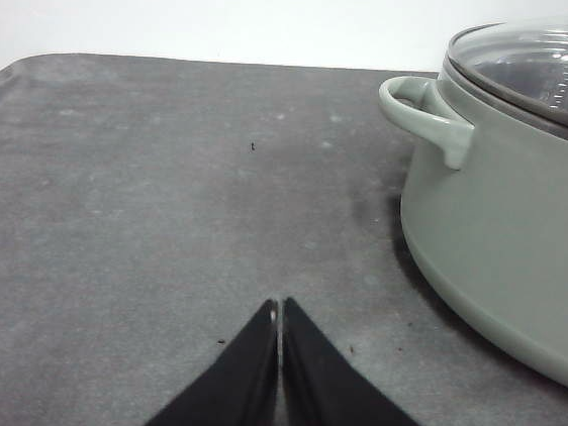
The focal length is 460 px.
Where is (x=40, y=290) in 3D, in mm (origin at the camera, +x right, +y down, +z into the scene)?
(-150, 48, 288)

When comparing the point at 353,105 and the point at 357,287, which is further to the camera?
the point at 353,105

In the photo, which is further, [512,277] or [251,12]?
[251,12]

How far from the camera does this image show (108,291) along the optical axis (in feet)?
0.952

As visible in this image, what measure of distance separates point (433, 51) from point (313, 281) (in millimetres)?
542

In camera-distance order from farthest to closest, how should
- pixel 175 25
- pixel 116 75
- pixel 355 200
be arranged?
pixel 175 25
pixel 116 75
pixel 355 200

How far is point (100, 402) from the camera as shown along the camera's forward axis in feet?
0.749

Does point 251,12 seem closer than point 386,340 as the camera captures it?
No

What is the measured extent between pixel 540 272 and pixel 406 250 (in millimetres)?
134

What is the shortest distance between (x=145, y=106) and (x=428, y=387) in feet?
1.452

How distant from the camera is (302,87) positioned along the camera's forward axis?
2.080ft

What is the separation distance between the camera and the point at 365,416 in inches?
3.03

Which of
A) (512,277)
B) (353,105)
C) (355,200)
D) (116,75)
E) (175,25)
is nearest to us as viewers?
(512,277)

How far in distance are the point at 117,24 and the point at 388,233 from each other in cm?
54.5

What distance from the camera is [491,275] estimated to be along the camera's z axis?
0.229m

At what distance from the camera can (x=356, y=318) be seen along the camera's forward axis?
0.281m

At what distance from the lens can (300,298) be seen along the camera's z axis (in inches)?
11.55

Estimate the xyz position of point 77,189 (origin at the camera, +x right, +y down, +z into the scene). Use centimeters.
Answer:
(-17.2, -2.0, 38.5)

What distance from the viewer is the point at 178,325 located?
0.888 feet

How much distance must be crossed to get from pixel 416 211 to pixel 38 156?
1.129 feet

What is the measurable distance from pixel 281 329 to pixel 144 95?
52.6cm

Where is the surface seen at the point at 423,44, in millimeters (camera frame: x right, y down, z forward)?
(215, -259, 702)

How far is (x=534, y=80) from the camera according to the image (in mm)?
331
